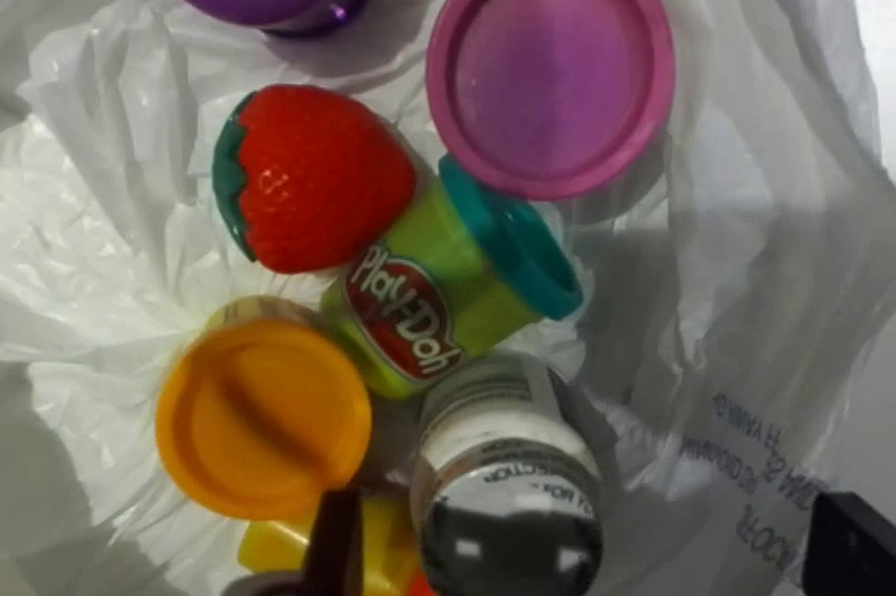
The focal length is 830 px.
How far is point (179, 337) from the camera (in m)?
0.245
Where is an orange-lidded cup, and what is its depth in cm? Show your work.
Location: (263, 417)
Edge pixels: (187, 497), (338, 346)
Apparent size = √((338 − 187)² + (497 − 346)²) = 214 px
Physical size ≈ 5.1 cm
Distance = focal length × physical size / apparent size = 830 × 5.1 / 214 = 19.8 cm
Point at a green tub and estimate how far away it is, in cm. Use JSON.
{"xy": [433, 289], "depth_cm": 20.0}
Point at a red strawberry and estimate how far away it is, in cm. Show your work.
Location: (320, 180)
Edge pixels: (321, 270), (326, 90)
Apparent size = √((326 − 321)² + (270 − 90)²) = 180 px
Physical size ≈ 4.3 cm
Distance = focal length × physical size / apparent size = 830 × 4.3 / 180 = 19.8 cm
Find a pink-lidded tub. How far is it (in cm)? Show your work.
Location: (552, 88)
Edge pixels: (428, 97), (673, 97)
Apparent size = 673 − 428 = 245 px
Physical size ≈ 5.0 cm
Distance = focal length × physical size / apparent size = 830 × 5.0 / 245 = 16.9 cm
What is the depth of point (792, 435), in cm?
17.3
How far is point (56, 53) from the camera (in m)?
0.209
